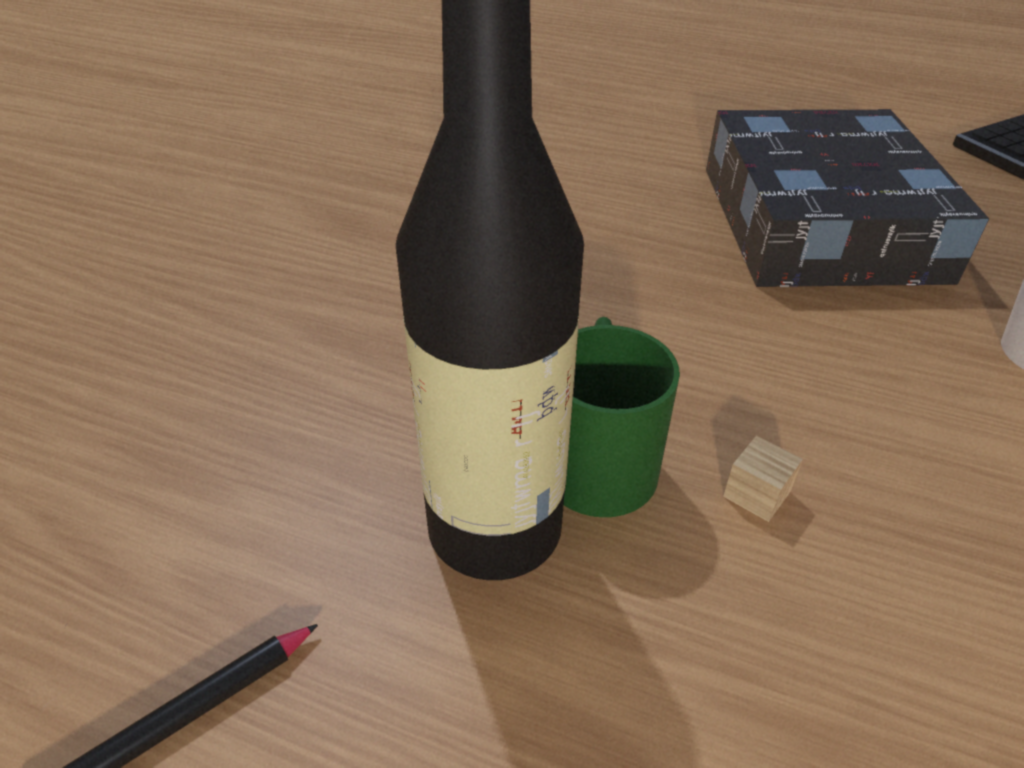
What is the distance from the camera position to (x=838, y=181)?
0.61 m

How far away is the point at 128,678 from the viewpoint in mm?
372

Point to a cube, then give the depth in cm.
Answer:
[762,478], 42.8 cm

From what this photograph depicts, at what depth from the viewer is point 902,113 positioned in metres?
0.84

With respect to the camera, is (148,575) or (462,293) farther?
(148,575)

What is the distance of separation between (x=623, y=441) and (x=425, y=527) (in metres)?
0.12

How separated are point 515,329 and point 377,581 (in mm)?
184

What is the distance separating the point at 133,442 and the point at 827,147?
0.58 meters

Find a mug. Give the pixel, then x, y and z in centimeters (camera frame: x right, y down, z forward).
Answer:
[618, 438], at (5.5, 2.8, 39.9)

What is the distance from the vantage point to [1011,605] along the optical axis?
0.40 metres

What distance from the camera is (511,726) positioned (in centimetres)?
35.6

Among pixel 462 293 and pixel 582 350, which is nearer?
pixel 462 293

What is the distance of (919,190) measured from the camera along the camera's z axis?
599 mm

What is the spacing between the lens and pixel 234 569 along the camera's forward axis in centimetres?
41.7

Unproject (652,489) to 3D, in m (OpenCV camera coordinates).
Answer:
(0.081, 0.061, 0.449)

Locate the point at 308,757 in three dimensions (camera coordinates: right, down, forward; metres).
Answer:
(-0.090, 0.166, 0.346)

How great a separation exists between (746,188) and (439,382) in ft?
1.33

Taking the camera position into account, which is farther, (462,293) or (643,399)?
(643,399)

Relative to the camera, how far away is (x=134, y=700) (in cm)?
36.5
